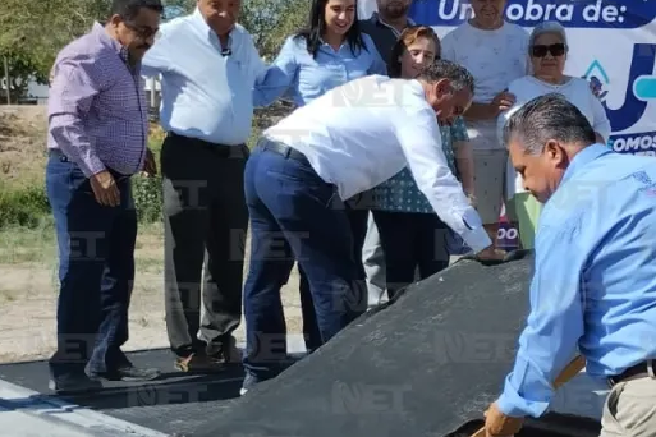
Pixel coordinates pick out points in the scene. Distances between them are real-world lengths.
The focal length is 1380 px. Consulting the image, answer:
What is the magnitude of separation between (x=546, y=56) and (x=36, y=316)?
7210 mm

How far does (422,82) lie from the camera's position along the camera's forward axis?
5.16 m

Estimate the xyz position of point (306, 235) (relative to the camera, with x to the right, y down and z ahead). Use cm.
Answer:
(-9, 7, 541)

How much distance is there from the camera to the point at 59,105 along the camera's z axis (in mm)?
5780

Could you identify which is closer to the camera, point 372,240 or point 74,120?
point 74,120

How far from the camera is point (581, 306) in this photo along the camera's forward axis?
3.52m

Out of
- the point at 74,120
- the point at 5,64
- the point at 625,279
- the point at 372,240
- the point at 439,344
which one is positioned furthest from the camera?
the point at 5,64

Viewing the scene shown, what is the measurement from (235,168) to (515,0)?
3.36 meters

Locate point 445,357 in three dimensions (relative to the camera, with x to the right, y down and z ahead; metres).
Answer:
(0.39, 0.46, 4.62)

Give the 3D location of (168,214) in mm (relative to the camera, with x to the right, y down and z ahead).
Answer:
(-727, -21, 6268)

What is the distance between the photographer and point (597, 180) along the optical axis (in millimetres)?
3508

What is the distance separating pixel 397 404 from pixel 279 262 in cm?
134

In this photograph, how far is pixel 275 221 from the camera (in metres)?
5.57

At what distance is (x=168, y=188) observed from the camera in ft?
20.6

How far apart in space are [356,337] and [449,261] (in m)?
1.70

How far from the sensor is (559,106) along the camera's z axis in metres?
3.71

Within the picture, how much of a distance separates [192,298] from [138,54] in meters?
1.19

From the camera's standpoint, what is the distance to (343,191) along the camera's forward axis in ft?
17.9

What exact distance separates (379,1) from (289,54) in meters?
0.54

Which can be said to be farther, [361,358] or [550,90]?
[550,90]

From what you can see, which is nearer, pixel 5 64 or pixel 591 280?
pixel 591 280

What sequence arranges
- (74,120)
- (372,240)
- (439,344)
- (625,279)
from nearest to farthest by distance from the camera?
(625,279)
(439,344)
(74,120)
(372,240)

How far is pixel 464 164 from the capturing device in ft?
20.5
